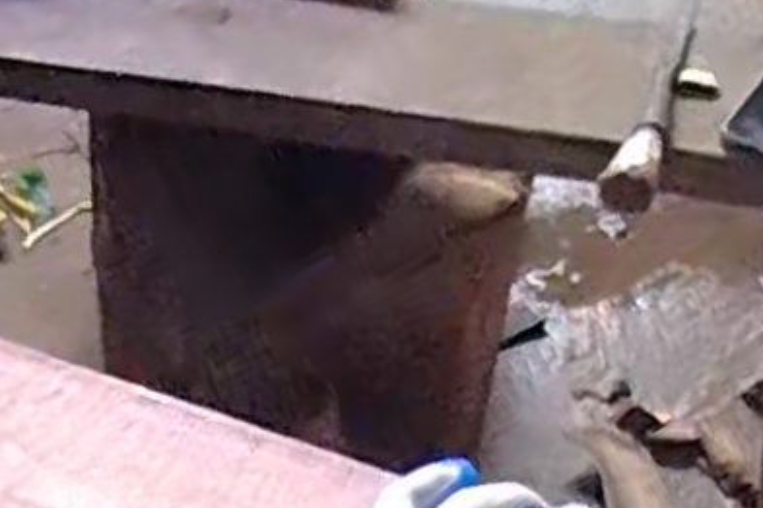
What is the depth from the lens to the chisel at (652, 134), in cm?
77.3
